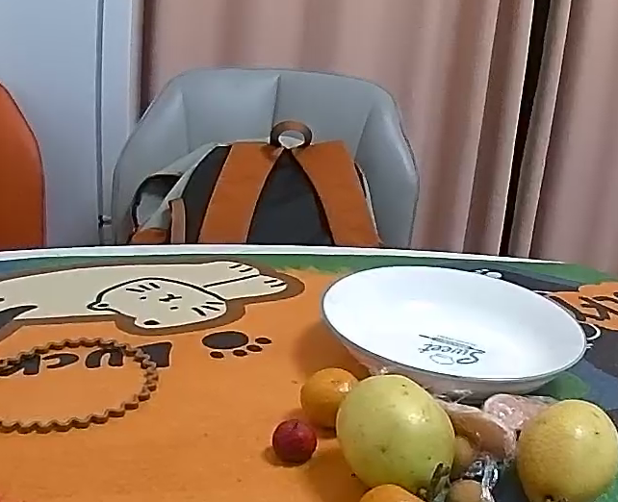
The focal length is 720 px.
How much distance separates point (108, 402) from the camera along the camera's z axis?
18.53 inches

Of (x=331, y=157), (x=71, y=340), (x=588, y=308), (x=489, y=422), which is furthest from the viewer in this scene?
(x=331, y=157)

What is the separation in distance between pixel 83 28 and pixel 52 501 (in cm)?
106.7

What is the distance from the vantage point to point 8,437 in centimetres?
42.6

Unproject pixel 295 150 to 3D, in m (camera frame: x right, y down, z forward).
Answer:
(-0.023, -0.154, 1.089)

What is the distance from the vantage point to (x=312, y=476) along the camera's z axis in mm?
407

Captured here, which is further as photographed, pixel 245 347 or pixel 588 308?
pixel 588 308

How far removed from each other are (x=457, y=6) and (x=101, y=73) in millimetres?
959

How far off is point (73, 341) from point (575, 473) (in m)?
0.389

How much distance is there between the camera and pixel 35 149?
1177mm

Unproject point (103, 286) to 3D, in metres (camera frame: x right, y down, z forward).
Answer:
(-0.196, 0.028, 0.666)

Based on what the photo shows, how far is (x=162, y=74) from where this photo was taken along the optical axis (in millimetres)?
1724

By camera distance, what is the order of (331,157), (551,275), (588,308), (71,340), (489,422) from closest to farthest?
(489,422)
(71,340)
(588,308)
(551,275)
(331,157)

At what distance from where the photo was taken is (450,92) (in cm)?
184.7

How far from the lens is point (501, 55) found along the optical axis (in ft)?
5.905

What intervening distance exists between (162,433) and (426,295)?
0.911 ft

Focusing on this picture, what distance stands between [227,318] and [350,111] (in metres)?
0.626

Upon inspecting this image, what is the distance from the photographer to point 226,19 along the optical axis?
1726 mm

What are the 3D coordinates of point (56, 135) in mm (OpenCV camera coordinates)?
(-472, -233, 1283)

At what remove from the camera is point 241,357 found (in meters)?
0.543

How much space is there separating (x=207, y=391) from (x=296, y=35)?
1420 millimetres

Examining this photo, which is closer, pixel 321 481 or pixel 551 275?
pixel 321 481

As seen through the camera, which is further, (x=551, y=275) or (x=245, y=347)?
(x=551, y=275)
